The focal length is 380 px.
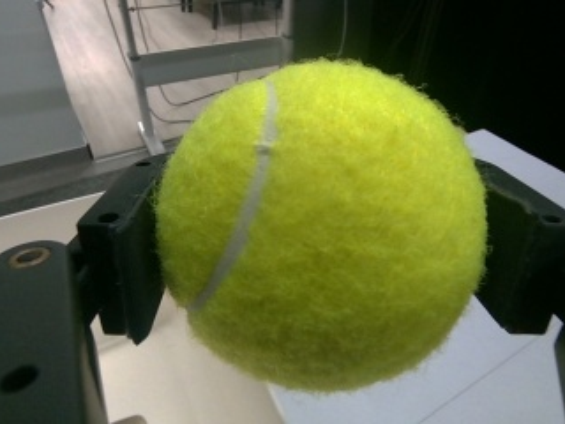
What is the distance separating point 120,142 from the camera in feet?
6.163

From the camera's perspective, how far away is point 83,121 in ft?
6.651

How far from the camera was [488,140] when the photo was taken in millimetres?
647

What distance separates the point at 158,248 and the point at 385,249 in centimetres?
5.1

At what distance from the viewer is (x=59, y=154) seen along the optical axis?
1.669 meters

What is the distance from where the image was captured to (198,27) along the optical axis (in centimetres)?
318.6

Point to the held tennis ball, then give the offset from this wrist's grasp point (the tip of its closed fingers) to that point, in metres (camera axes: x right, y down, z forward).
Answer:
[320, 219], offset (0.001, 0.006, -0.042)

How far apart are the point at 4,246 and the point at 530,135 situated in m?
1.478

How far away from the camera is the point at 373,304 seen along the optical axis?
0.219 feet

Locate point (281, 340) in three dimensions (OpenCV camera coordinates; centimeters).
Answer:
(0.0, 2.3, 7.0)

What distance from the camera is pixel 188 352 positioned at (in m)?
0.333

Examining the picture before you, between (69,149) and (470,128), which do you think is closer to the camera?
(470,128)

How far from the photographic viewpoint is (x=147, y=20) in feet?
10.599

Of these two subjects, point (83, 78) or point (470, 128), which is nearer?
point (470, 128)

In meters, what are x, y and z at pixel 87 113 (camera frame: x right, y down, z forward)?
(-1.066, -0.535, 2.086)

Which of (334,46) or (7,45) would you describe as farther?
(334,46)

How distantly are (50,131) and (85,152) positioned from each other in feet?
0.526

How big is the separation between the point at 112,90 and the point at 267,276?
2597 millimetres
